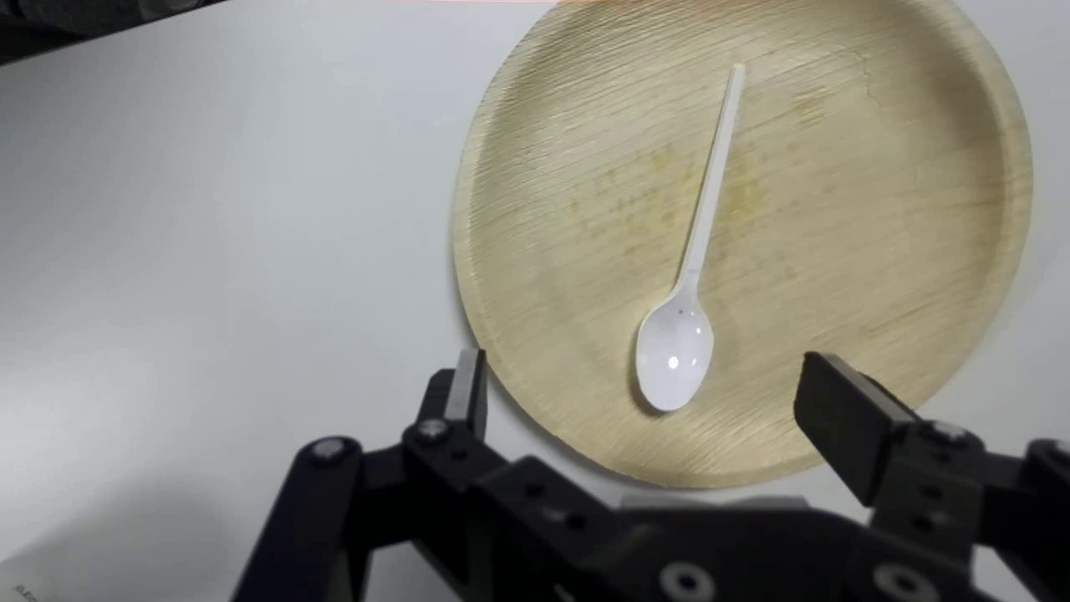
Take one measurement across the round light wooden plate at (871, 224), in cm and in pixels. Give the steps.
Real size: about 25.9 cm
Edges: (454, 243), (1022, 243)
Apparent size = 1022 - 454 = 568 px
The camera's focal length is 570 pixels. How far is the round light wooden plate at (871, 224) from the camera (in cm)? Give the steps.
Distance from the camera = focal length * real size / apparent size = 570 * 25.9 / 568 = 26.0 cm
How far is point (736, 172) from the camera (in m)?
0.279
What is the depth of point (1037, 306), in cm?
28.5
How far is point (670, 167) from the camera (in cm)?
28.1
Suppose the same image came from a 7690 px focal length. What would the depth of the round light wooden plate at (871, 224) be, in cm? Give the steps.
Distance from the camera = focal length * real size / apparent size = 7690 * 25.9 / 568 = 350.7 cm
